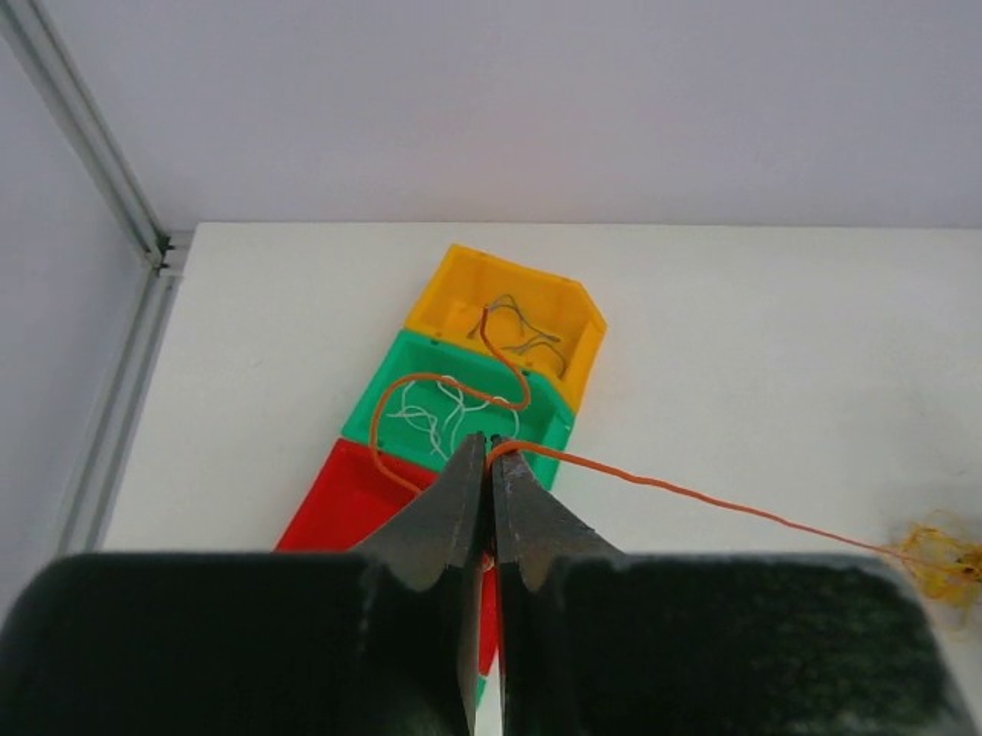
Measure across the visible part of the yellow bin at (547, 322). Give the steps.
Real span ≈ 18.0 cm
Opposite edges: (435, 277), (594, 356)
Apparent span = √((594 - 435)² + (356 - 277)²) = 178 px
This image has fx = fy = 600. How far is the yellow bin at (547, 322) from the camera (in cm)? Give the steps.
Depth = focal length × real span / apparent span = 600 × 18.0 / 178 = 60.7 cm
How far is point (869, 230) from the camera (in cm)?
79.4
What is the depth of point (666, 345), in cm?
66.7
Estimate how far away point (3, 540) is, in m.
0.481
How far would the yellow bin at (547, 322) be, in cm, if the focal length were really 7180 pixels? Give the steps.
Depth = focal length × real span / apparent span = 7180 × 18.0 / 178 = 726.1 cm
